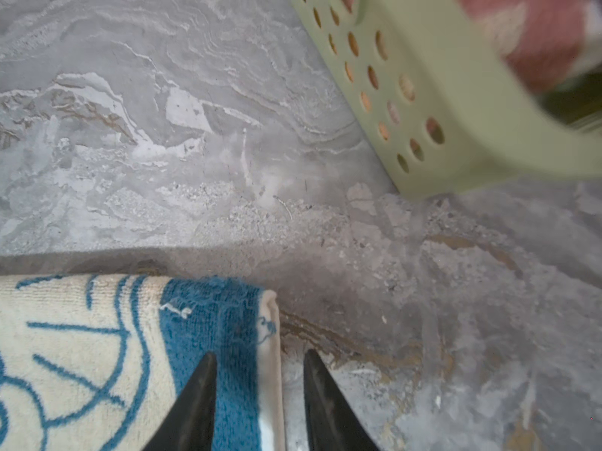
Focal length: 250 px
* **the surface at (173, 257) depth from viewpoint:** 13.3 cm
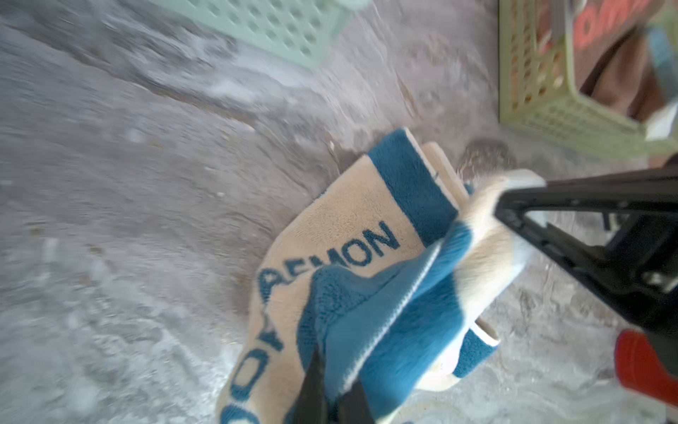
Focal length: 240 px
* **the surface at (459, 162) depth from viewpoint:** 29.4 cm
